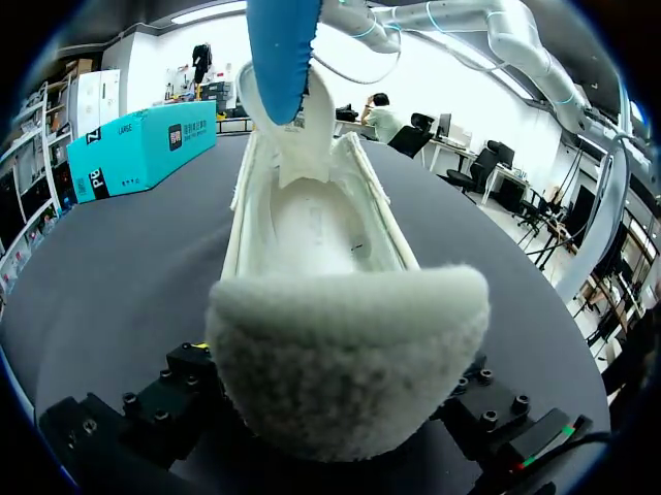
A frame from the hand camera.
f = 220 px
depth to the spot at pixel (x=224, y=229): 0.222 meters.
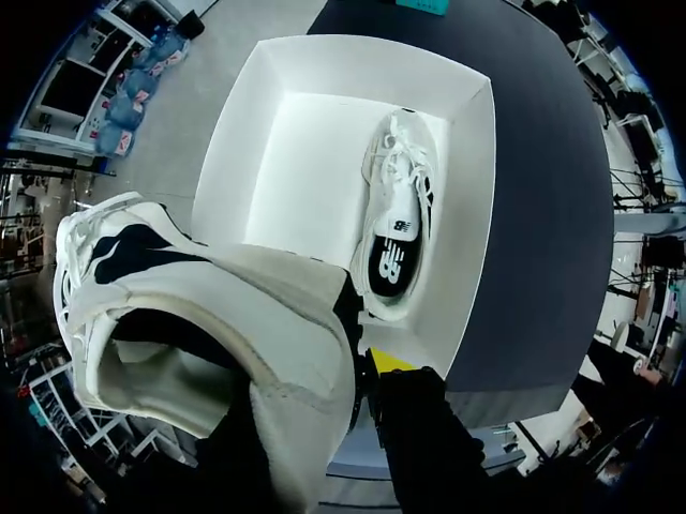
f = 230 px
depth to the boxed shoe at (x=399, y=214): 0.247 meters.
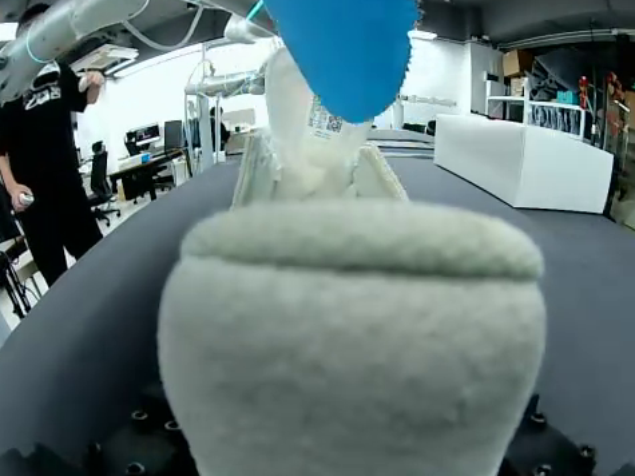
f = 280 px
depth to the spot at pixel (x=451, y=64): 3.607 meters.
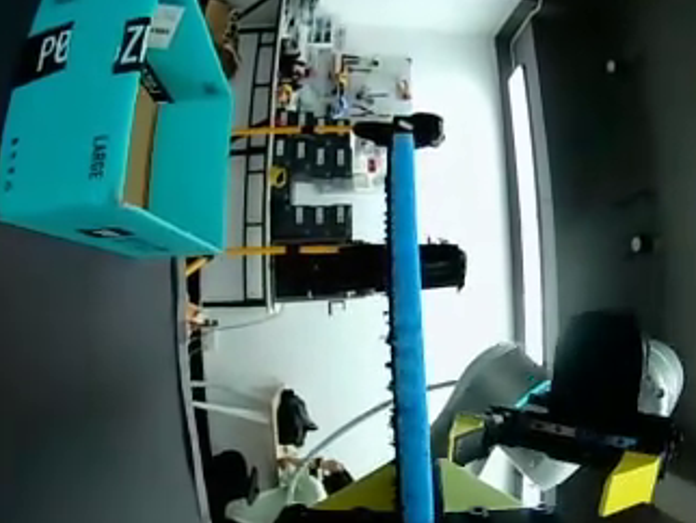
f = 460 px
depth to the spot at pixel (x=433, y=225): 3.341 meters.
